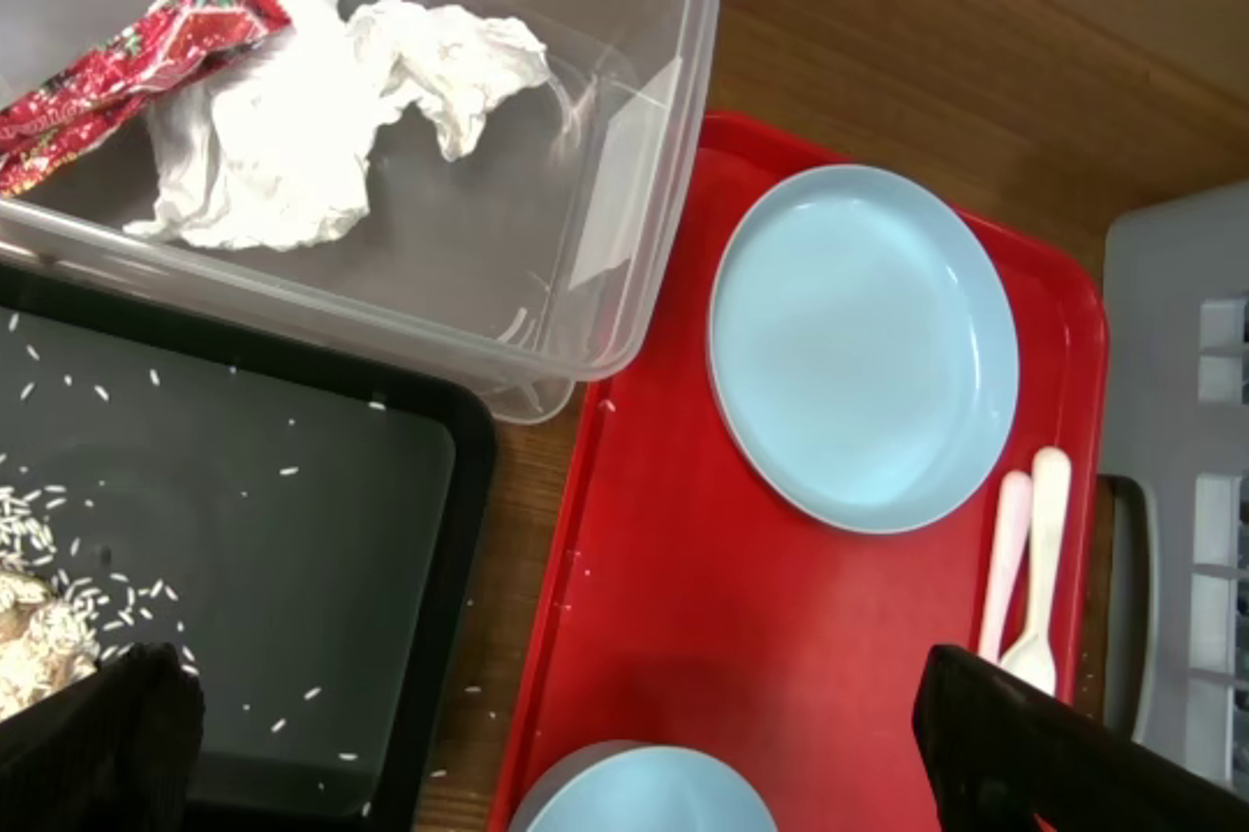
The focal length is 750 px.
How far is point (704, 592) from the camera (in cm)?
35.2
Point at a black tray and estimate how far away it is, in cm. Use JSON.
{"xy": [313, 567], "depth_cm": 30.2}
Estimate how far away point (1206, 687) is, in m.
0.366
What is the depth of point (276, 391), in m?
0.305
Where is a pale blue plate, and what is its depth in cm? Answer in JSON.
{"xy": [863, 350], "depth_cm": 39.1}
